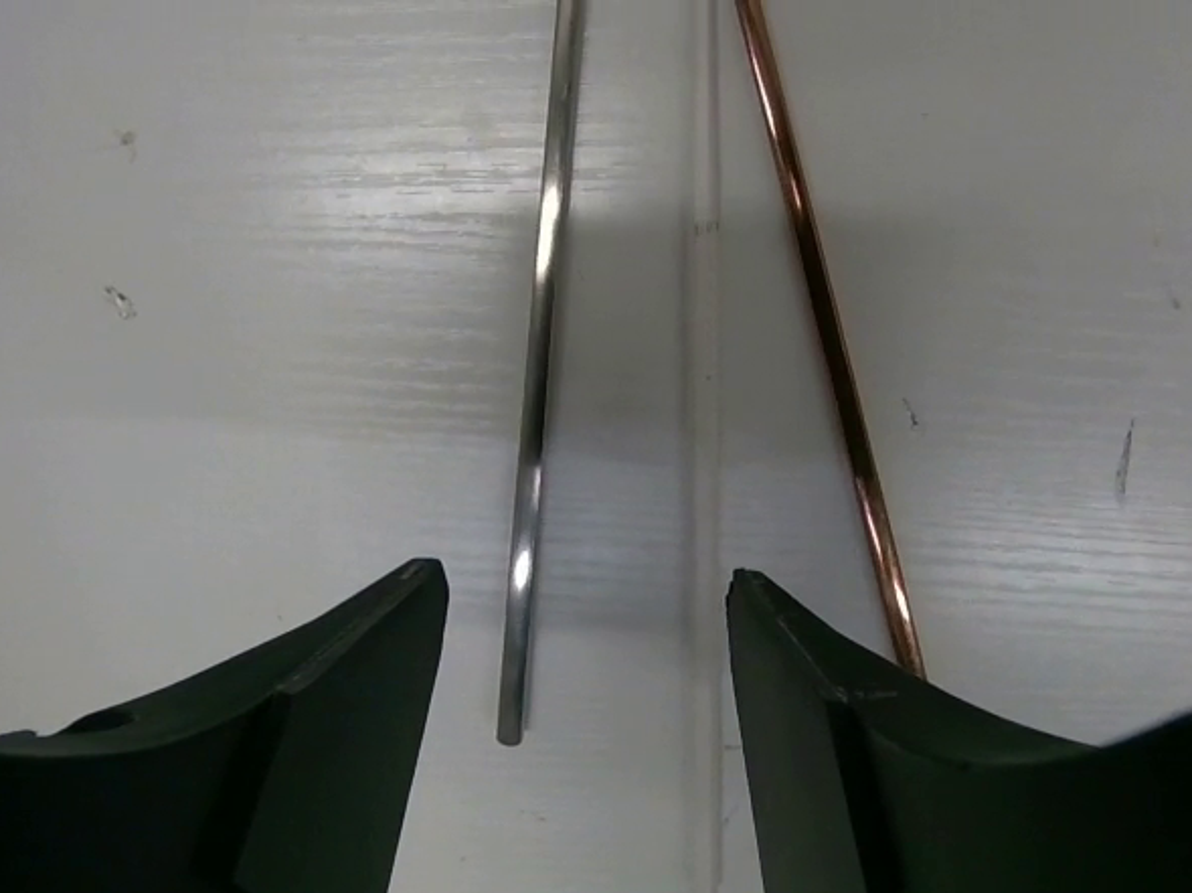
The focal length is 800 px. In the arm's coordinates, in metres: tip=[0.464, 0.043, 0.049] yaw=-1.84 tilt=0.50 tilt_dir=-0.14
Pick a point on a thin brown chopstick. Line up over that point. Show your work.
Thin brown chopstick: at (763, 65)
Going straight down, the gripper lands at: (597, 511)
Gap right in the picture ≈ 0.030 m
Gap up in the picture ≈ 0.089 m
Picture right, in the arm's axes = (cos(yaw), sin(yaw)) = (cos(-1.84), sin(-1.84)) = (-0.266, -0.964)
Picture up, in the arm's axes = (-sin(yaw), cos(yaw)) = (0.964, -0.266)
Move = gap right × picture right + gap up × picture up = 0.030 × (-0.266, -0.964) + 0.089 × (0.964, -0.266) = (0.078, -0.053) m
Target = tip + move = (0.464, 0.043) + (0.078, -0.053) = (0.542, -0.010) m
Length of the move = √(0.078² + (-0.053)²) = 0.094 m
Lined up already (within 0.02 m)? 0.094 ≥ 0.02, so no
